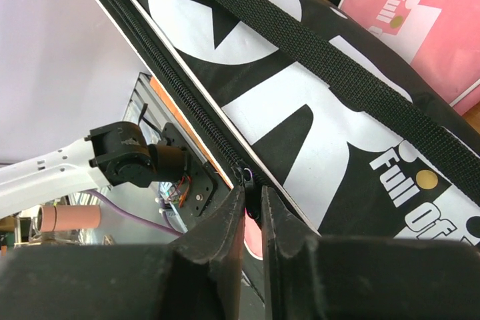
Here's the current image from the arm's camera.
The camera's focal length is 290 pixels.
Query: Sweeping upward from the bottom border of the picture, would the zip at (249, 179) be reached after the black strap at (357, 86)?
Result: no
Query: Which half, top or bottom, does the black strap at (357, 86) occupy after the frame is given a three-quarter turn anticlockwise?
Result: bottom
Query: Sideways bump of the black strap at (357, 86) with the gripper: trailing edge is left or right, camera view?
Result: left
